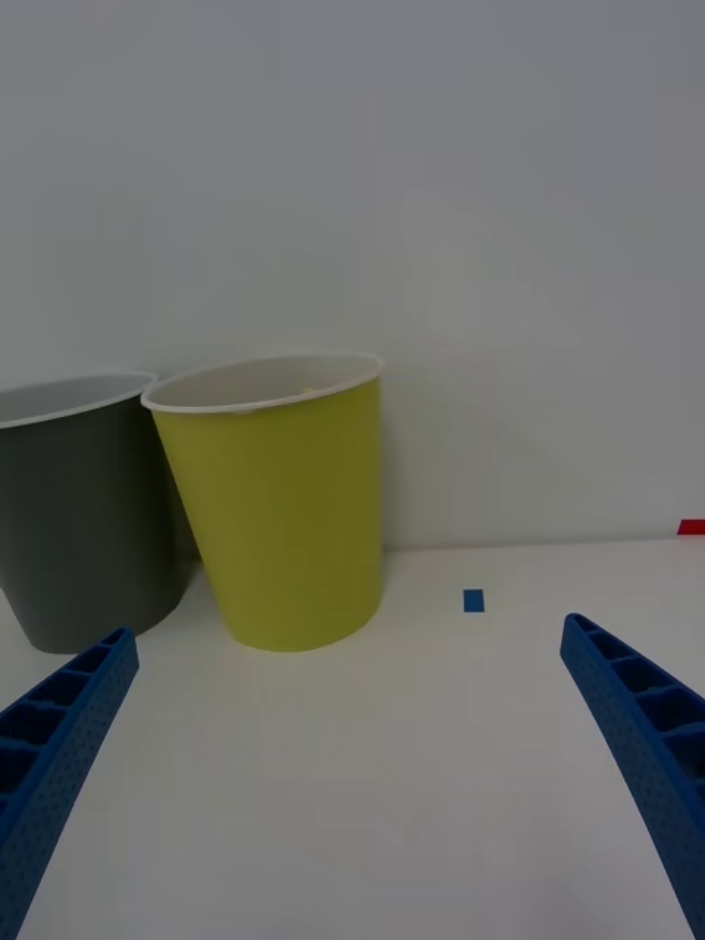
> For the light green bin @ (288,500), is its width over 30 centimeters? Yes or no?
no
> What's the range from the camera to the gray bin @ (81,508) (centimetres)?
47.4
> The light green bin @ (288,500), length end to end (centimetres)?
27.7
